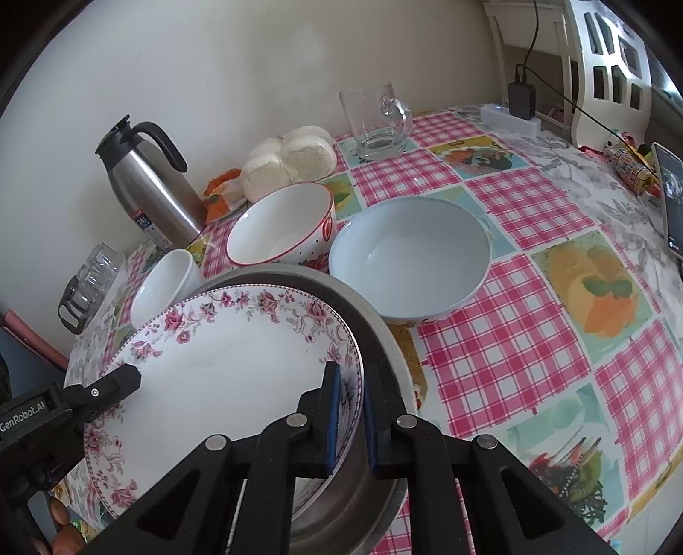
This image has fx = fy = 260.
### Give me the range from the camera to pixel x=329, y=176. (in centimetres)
About 36.5 centimetres.

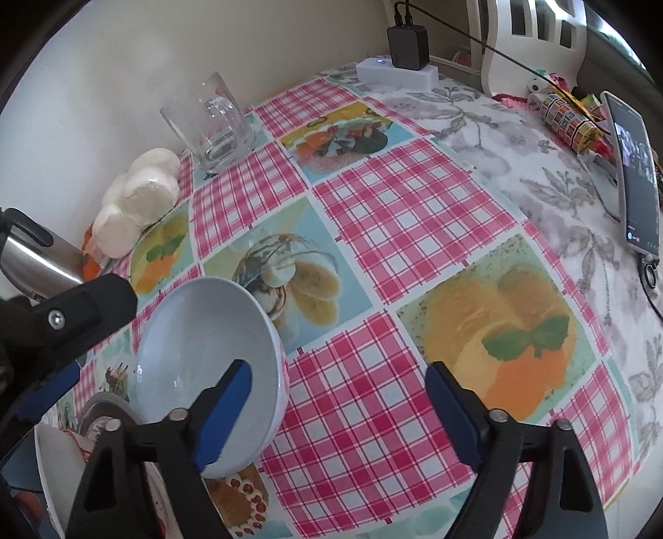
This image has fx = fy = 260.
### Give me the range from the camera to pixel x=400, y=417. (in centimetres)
About 13.2 centimetres.

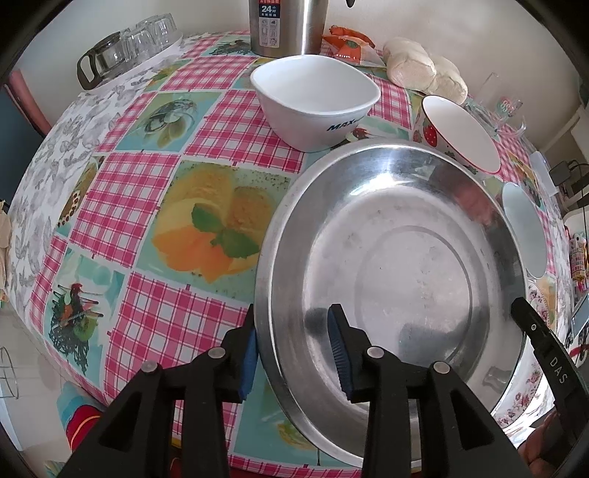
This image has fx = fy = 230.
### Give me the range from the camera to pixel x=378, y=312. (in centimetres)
About 13.6 centimetres.

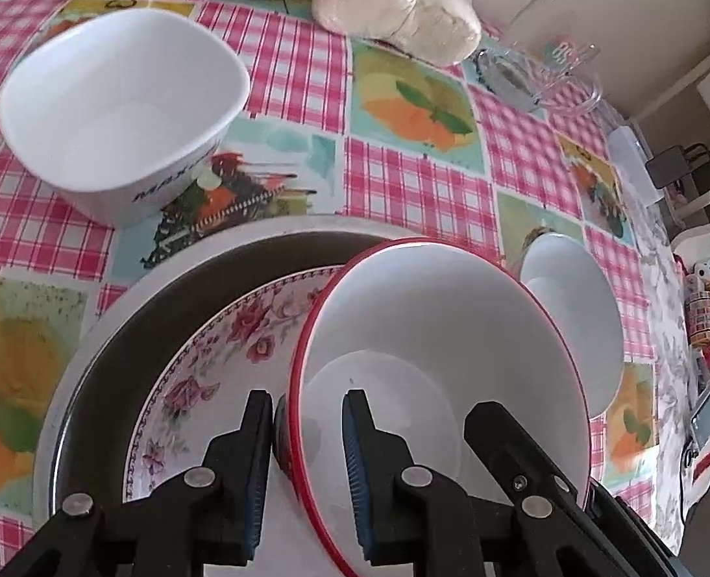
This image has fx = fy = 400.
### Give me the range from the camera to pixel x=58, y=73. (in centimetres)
About 13.5 centimetres.

